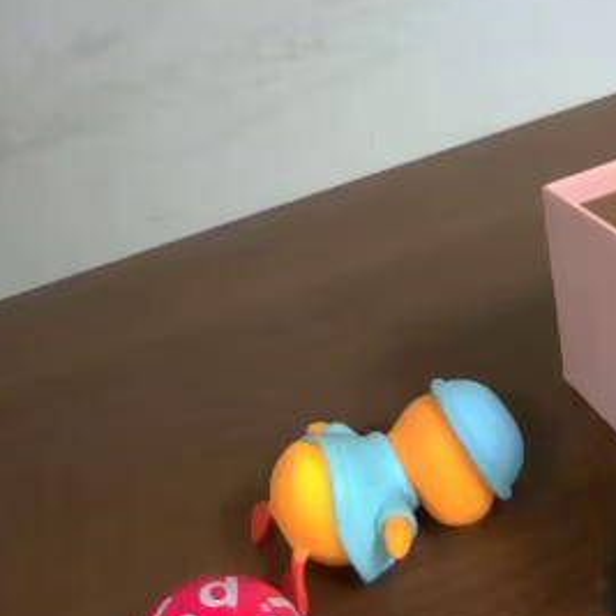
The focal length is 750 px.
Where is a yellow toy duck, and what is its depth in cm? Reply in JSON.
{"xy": [356, 481], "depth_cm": 28.7}
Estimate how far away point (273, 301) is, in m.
0.50
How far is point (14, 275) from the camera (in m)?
0.63
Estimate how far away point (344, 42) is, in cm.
58.4
